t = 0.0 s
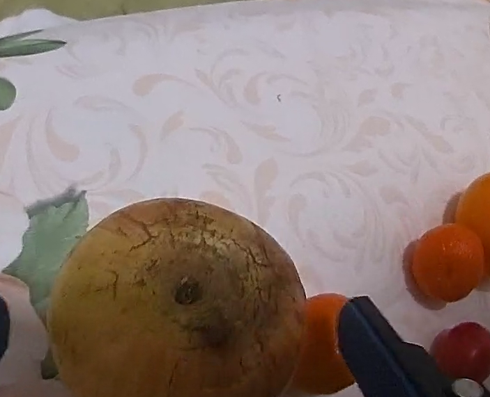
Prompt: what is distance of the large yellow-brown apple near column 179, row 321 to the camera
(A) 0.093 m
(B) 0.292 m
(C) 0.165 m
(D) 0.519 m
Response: (A) 0.093 m

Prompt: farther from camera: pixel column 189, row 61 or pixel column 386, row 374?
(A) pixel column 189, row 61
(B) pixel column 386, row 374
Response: (A) pixel column 189, row 61

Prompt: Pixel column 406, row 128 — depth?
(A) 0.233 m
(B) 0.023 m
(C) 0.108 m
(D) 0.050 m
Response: (A) 0.233 m

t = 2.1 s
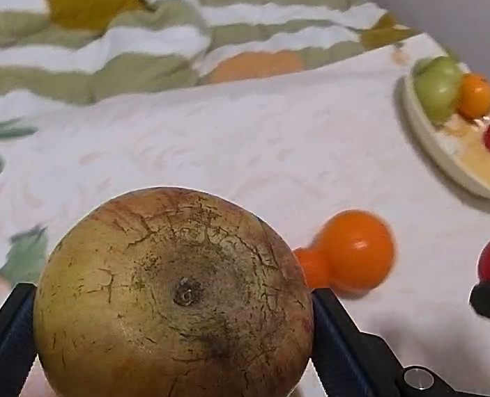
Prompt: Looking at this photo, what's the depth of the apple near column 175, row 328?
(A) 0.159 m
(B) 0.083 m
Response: (B) 0.083 m

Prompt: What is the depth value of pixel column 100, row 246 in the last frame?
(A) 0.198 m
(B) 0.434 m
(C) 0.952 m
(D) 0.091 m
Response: (D) 0.091 m

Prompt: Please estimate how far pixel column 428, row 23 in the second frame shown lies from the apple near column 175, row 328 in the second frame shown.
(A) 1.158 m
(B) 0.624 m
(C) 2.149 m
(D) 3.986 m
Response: (A) 1.158 m

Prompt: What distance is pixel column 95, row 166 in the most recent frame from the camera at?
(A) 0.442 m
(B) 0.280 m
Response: (B) 0.280 m

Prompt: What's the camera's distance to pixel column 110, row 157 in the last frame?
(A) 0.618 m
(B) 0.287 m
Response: (B) 0.287 m

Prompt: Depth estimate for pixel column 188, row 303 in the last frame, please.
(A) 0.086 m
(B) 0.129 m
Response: (A) 0.086 m

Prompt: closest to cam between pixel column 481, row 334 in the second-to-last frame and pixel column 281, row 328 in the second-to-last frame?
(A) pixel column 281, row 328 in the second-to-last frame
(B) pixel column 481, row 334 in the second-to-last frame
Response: (A) pixel column 281, row 328 in the second-to-last frame

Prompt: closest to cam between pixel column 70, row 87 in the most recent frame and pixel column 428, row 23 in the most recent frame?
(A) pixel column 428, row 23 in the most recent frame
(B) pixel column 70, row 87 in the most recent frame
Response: (B) pixel column 70, row 87 in the most recent frame

